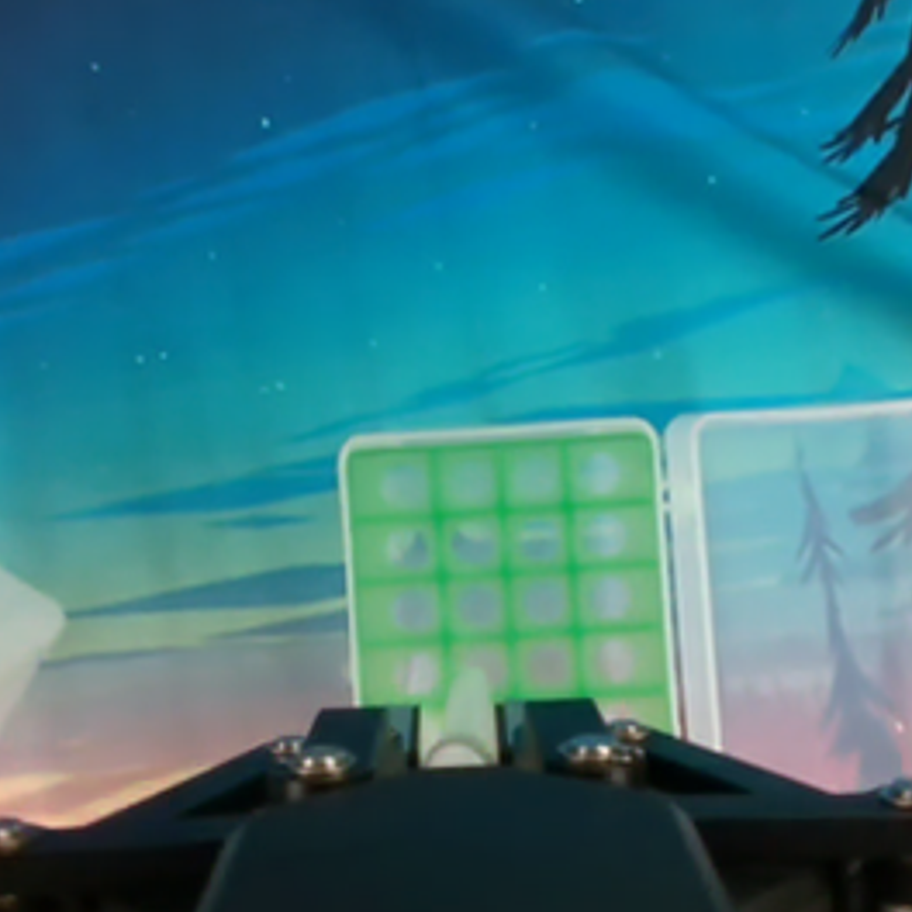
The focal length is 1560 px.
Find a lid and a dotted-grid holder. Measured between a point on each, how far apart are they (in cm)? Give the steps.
Lid: pixel (841, 516), depth ≈ 55.4 cm
Dotted-grid holder: pixel (502, 519), depth ≈ 42.1 cm
Gap across the image ≈ 12.4 cm
Depth gap = 55.4 − 42.1 = 13.3 cm
Total distance = √(gap across the image² + depth gap²) = √(12.4² + 13.3²) = 18.2 cm
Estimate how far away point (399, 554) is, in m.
0.42
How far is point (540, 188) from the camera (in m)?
0.56
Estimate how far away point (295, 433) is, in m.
0.55
